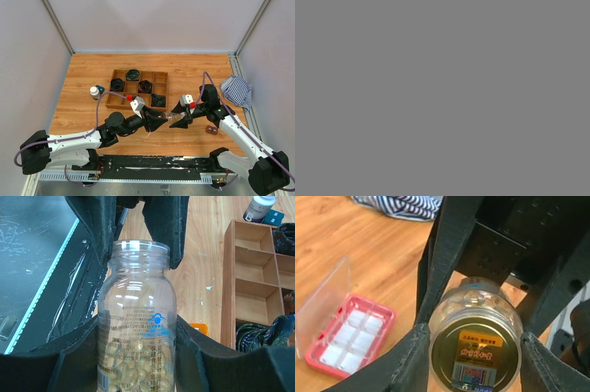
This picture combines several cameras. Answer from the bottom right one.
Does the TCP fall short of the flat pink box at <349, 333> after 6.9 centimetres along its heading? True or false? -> true
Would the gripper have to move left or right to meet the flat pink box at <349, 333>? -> left
